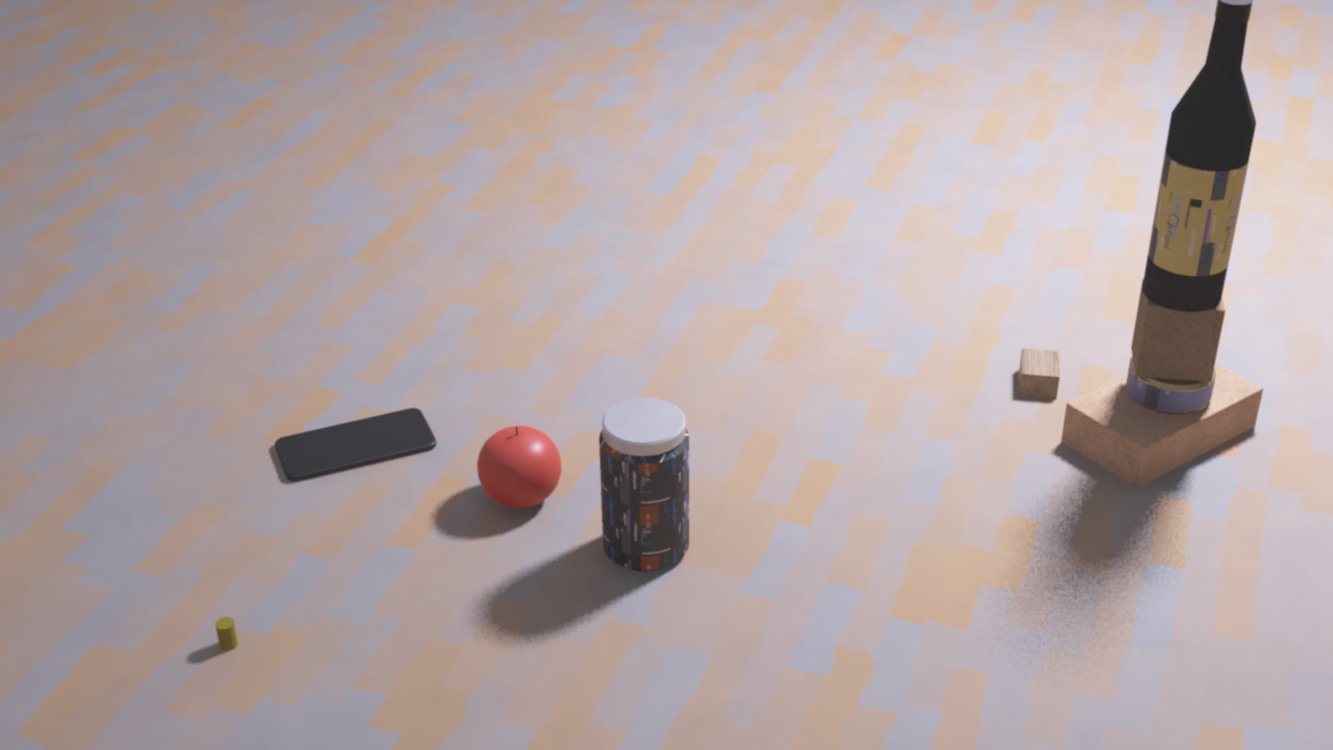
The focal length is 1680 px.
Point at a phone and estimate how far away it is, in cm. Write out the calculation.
Position in the image: (354, 444)
Edges: (280, 461), (428, 426)
Apparent size = √((428 - 280)² + (461 - 426)²) = 152 px
Physical size ≈ 15.4 cm
Distance = focal length × physical size / apparent size = 1680 × 15.4 / 152 = 170.2 cm
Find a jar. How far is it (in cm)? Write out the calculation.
Position in the image: (645, 483)
Edges: (644, 398), (644, 570)
Apparent size = 570 - 398 = 172 px
Physical size ≈ 16.0 cm
Distance = focal length × physical size / apparent size = 1680 × 16.0 / 172 = 156.3 cm
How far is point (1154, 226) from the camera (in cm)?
161.3
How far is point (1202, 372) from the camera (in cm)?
166.5
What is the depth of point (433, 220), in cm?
215.6
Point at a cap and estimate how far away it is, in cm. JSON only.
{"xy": [227, 633], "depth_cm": 146.3}
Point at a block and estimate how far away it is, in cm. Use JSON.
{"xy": [1039, 373], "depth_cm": 178.8}
